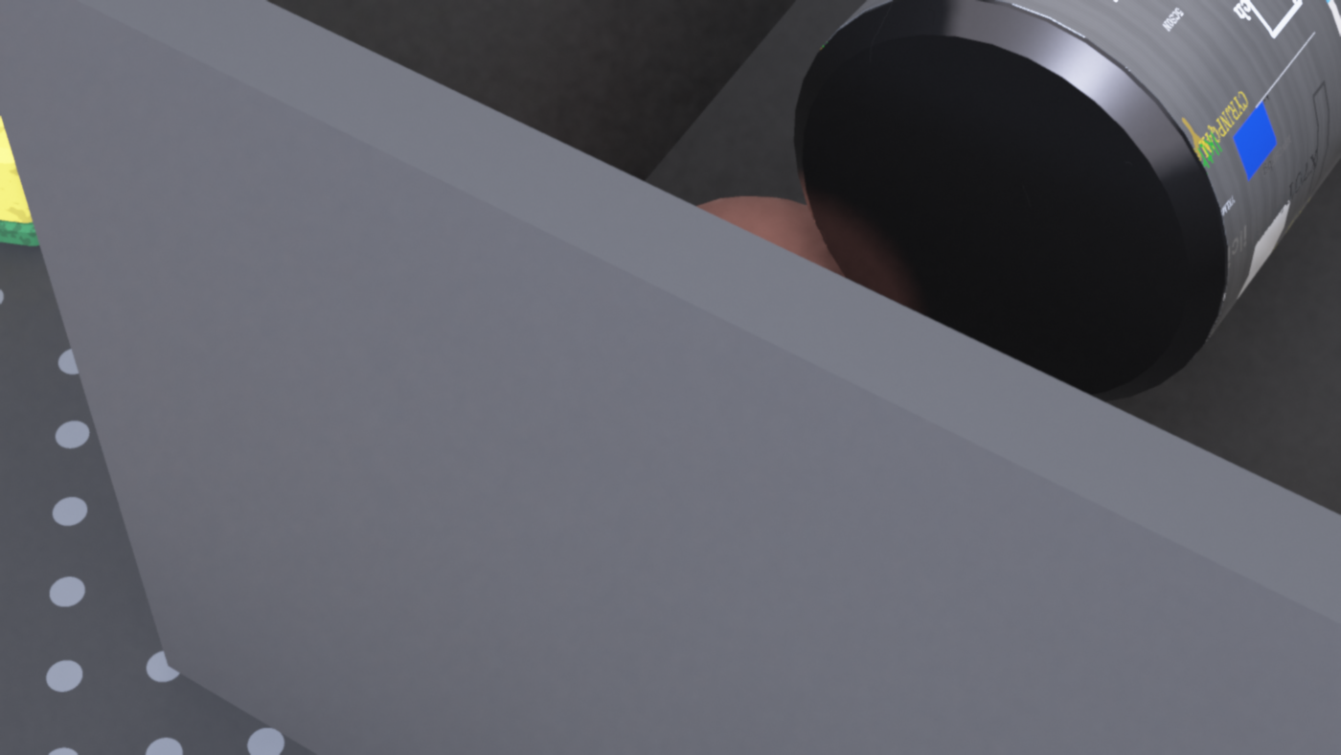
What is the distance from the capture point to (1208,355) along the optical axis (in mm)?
465

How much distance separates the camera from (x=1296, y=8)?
37.4cm

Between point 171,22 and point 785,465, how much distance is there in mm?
86

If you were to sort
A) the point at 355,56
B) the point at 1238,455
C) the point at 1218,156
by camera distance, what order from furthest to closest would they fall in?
the point at 1238,455
the point at 1218,156
the point at 355,56

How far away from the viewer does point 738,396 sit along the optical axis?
0.266 m

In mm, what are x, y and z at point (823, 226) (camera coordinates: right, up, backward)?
(25, 24, -398)

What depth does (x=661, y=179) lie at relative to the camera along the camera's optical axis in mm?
489

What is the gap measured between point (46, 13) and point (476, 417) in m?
0.070

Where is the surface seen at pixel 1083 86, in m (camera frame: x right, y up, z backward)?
(0.059, 0.041, -0.351)

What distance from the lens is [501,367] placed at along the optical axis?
0.949 feet

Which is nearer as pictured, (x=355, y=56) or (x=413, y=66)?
(x=355, y=56)

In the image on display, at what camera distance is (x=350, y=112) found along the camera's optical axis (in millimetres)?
274

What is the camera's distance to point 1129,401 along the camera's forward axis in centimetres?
45.8

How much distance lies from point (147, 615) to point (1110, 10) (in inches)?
7.74

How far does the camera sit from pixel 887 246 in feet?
1.287

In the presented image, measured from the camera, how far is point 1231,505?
0.798 ft

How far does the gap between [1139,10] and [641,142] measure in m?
0.142

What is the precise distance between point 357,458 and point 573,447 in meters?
0.045

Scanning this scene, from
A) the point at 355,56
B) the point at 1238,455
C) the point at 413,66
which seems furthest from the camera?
the point at 1238,455

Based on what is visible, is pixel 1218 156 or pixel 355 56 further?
pixel 1218 156

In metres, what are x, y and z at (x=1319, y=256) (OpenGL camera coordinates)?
(0.126, 0.023, -0.479)

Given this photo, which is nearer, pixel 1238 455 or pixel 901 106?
pixel 901 106

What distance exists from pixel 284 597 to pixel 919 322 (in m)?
0.151
